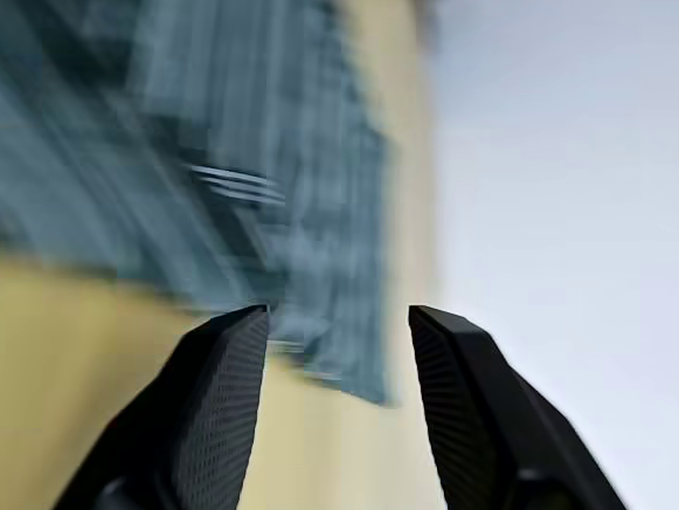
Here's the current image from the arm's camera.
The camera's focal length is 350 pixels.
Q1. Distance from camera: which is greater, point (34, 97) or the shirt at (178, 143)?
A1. the shirt at (178, 143)

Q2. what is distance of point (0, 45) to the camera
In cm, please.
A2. ~9.5 centimeters

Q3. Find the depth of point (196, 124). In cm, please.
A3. ~15.4 centimeters

